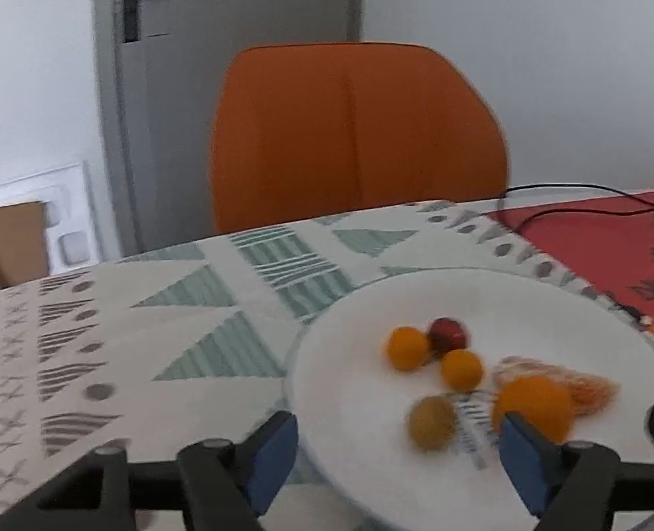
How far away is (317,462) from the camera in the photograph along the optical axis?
0.593 ft

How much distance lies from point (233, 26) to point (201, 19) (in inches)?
4.18

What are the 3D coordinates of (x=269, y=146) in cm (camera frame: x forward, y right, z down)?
(64.3, -7.9, -15.8)

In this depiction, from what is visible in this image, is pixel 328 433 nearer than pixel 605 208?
Yes

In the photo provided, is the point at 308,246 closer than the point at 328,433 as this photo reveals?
No

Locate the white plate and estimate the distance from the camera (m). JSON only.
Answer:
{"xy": [353, 392], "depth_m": 0.245}

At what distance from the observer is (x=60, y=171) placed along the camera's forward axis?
136.5cm

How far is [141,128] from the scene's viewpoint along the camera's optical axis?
4.712 feet

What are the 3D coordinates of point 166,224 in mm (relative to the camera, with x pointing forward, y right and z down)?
(1601, -540, -144)

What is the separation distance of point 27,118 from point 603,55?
151.8 centimetres

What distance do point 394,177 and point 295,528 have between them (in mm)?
631

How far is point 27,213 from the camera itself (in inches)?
52.69

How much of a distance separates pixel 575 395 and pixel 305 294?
0.642 ft

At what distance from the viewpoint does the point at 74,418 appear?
24.5cm

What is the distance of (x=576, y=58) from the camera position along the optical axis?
0.828m

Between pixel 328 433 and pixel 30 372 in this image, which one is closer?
pixel 328 433

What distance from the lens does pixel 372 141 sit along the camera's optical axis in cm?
74.4

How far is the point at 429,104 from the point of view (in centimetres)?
74.6
